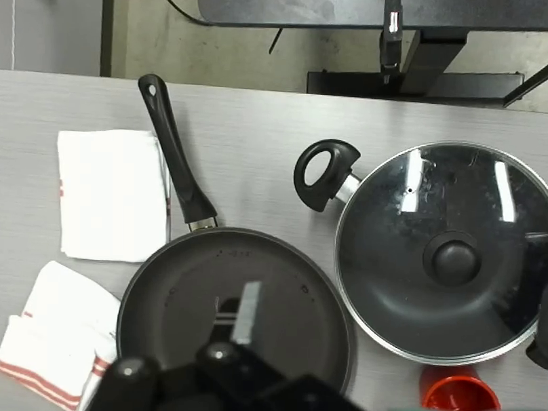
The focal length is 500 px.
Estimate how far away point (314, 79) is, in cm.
136.7
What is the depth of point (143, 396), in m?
0.100
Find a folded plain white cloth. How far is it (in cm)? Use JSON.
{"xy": [112, 197], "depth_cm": 69.1}
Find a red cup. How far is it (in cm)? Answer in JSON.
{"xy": [460, 393], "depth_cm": 63.5}
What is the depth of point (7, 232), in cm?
71.8
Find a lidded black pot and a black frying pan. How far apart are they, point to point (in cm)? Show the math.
Lidded black pot: pixel (450, 203), depth ≈ 56.5 cm
Black frying pan: pixel (301, 298), depth ≈ 67.7 cm
Offset in the image plane ≈ 20.8 cm
Depth offset = 67.7 - 56.5 = 11.2 cm
Distance = √(offset in the image plane² + depth offset²) = √(20.8² + 11.2²) = 23.6 cm
